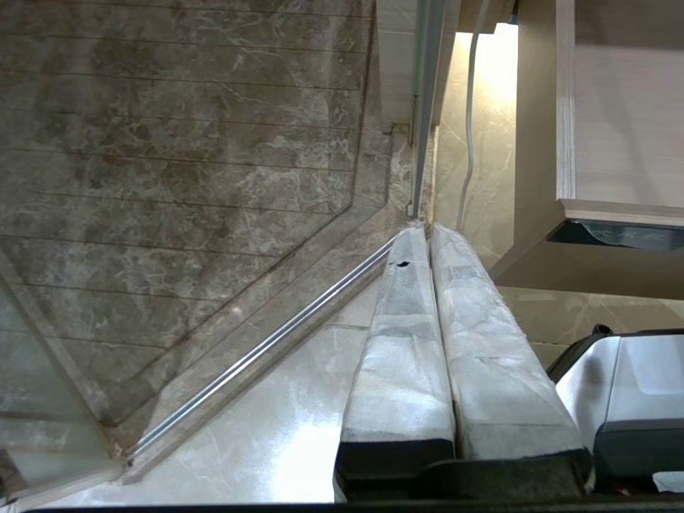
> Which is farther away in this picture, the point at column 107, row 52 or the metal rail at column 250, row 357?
Probably the point at column 107, row 52.
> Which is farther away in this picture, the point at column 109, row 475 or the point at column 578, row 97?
Probably the point at column 109, row 475.
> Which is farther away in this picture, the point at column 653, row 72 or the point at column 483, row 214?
Probably the point at column 483, row 214.
